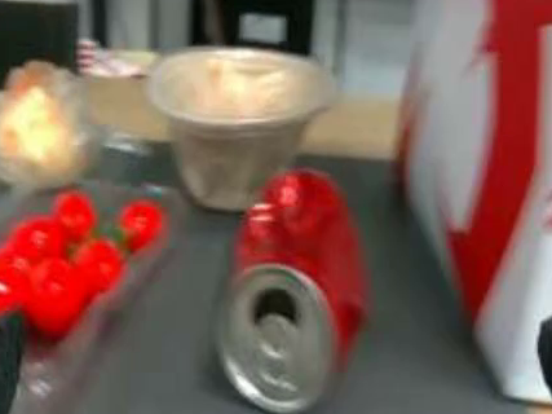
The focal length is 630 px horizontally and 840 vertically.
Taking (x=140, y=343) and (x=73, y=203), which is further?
(x=73, y=203)

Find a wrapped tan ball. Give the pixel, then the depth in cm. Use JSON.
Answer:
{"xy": [34, 127], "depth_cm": 47.5}

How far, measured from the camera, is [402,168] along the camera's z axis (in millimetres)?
529

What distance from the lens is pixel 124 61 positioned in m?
1.377

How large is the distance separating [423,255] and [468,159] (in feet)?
0.296

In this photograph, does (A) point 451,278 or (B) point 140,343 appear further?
(A) point 451,278

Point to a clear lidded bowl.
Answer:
(241, 123)

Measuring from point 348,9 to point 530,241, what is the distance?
255.5cm

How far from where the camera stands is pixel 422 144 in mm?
459

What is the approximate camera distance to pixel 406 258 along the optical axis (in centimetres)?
44.0

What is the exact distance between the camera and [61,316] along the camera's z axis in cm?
30.3

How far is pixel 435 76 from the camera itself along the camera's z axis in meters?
0.428

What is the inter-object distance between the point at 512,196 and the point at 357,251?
89 mm

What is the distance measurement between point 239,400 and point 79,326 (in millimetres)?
81

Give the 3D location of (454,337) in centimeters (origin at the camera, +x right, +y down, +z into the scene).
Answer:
(9.9, 5.5, 35.7)

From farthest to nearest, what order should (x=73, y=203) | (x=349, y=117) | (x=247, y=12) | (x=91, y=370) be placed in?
(x=247, y=12), (x=349, y=117), (x=73, y=203), (x=91, y=370)

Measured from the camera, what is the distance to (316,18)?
2.806 m

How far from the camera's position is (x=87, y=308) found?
1.013ft

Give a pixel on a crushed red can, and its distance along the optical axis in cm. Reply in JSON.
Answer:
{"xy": [292, 287], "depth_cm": 27.5}

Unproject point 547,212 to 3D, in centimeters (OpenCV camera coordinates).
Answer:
(11.8, 0.3, 28.6)
